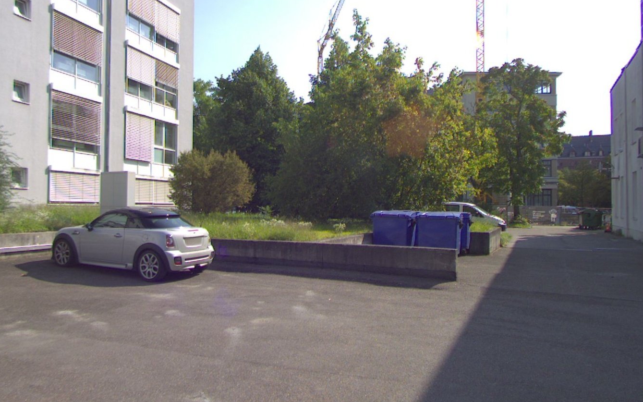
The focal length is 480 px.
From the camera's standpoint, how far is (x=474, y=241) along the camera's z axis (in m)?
16.1

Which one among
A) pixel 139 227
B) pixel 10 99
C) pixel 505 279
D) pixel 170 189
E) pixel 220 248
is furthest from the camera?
pixel 170 189

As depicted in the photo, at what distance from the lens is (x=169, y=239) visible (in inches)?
349

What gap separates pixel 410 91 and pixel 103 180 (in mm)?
11552

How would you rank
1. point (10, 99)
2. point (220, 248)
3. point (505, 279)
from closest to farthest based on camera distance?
point (505, 279), point (220, 248), point (10, 99)

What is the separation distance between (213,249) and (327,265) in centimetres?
245

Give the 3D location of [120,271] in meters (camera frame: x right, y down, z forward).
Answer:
(-4.26, 1.43, 9.77)

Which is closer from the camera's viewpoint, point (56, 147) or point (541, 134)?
point (56, 147)

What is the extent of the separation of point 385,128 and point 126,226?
11575 millimetres

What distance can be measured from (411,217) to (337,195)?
5802 millimetres

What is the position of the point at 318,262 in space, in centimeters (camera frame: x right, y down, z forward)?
(-9, 126, 1028)

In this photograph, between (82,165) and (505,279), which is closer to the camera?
(505,279)

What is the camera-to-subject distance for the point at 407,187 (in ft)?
69.9

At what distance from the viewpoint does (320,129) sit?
1947 cm

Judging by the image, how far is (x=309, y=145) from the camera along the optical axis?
19294 millimetres

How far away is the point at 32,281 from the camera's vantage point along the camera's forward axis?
322 inches

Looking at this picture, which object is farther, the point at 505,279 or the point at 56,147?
the point at 56,147

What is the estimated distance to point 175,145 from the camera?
25887 millimetres

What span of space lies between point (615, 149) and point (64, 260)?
33083mm

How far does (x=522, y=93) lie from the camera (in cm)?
4525

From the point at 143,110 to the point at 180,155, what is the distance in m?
3.44

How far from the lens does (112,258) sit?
9338 mm

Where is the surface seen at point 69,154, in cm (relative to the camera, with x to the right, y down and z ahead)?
(-1037, -183, 1872)
